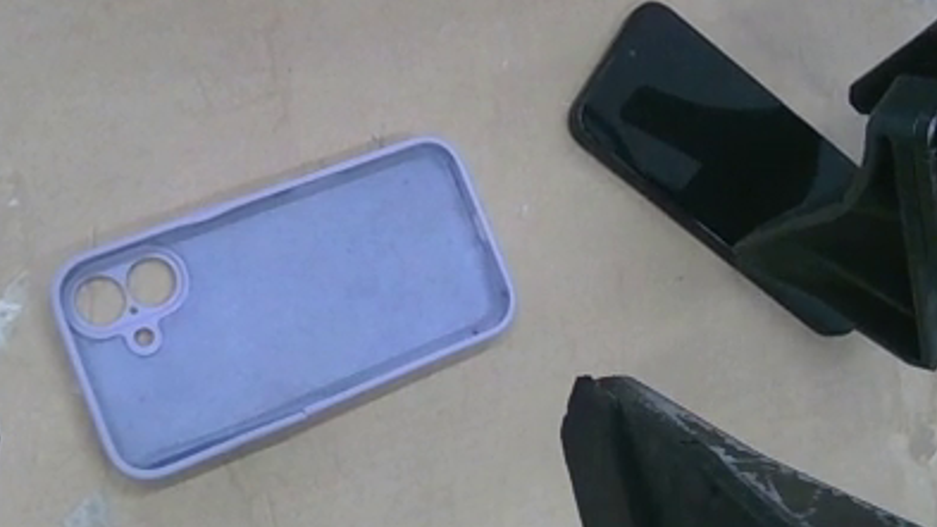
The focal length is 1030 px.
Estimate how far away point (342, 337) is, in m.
0.352
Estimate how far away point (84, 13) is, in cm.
35.4
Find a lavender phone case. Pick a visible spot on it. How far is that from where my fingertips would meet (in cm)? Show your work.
Where the fingertips would meet: at (283, 400), depth ≈ 14.8 cm
Lavender phone case: at (339, 275), depth ≈ 35.6 cm
Forward = object depth − fingertip depth = 35.6 − 14.8 = 20.8 cm
Right of the fingertips ≈ 0.9 cm
Down from the fingertips ≈ -0.8 cm
Straight-line distance = √(forward² + right² + down²) = √(20.8² + 0.9² + (-0.8)²) = 20.8 cm
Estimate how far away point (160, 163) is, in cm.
35.0
